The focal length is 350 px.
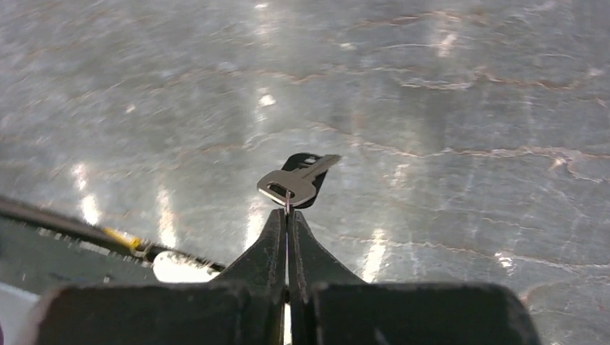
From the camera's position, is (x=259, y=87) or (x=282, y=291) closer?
(x=282, y=291)

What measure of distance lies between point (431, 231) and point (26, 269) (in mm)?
411

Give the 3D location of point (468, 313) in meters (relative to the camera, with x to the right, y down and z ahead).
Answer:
(0.015, 0.013, 0.033)

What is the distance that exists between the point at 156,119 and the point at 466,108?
0.616 ft

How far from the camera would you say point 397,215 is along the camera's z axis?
223 mm

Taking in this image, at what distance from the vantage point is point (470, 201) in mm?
206

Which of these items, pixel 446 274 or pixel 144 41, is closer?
pixel 144 41

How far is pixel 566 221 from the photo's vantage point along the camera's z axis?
0.20m

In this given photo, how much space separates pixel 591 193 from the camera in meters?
0.19

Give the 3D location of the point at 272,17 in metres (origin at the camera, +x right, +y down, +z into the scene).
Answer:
(-0.017, -0.080, 0.181)

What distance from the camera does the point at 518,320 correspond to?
33 mm

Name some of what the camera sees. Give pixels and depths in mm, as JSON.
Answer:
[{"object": "silvery key", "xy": [298, 183], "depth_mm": 157}, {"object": "table", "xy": [477, 78], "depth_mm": 173}]

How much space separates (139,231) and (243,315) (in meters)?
0.29

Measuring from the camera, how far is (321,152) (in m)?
0.21

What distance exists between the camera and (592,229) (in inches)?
7.76

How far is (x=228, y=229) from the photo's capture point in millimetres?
266

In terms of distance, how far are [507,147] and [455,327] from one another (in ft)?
0.59

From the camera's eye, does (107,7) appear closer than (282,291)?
No
